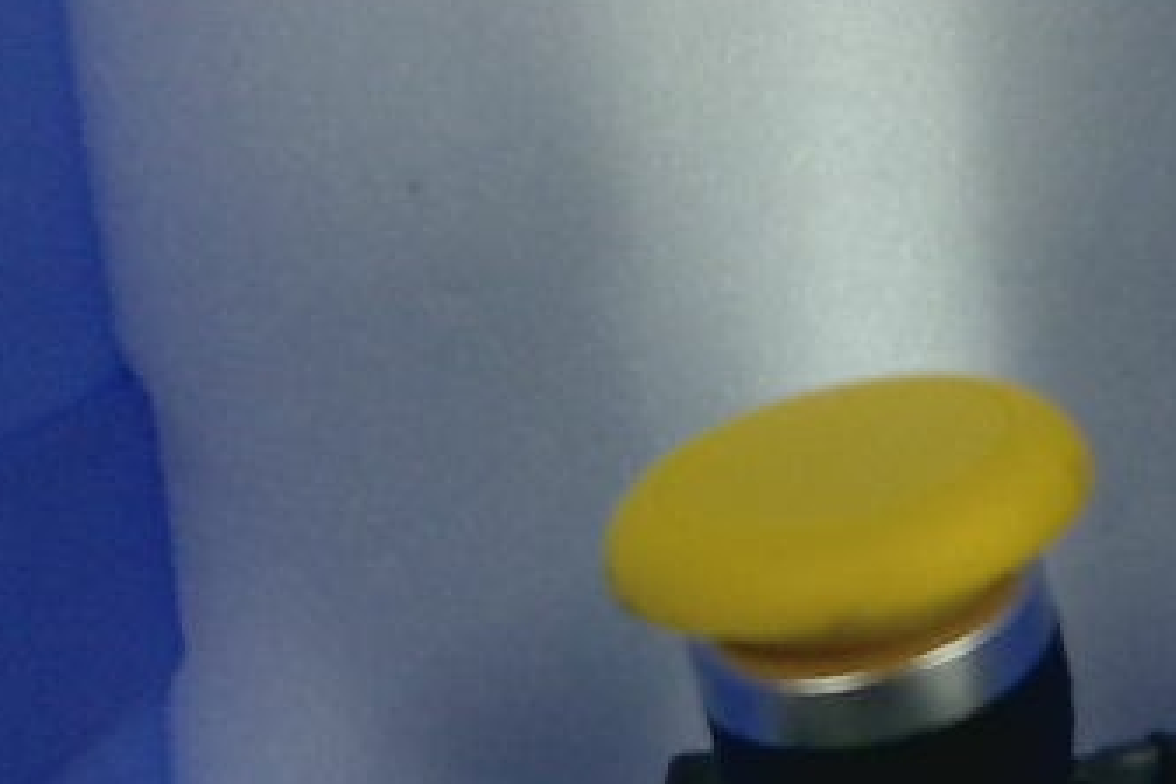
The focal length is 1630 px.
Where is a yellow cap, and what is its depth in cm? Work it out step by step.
Location: (859, 512)
Endpoints: (611, 563), (1088, 467)
Size in the image = sqrt((1088 - 611)^2 + (563 - 467)^2) = 487 px
True size ≈ 4.3 cm
Depth = focal length * true size / size in the image = 1630 * 4.3 / 487 = 14.4 cm
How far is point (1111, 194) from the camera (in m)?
0.181
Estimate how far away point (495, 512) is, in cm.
18.3
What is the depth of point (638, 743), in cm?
18.6
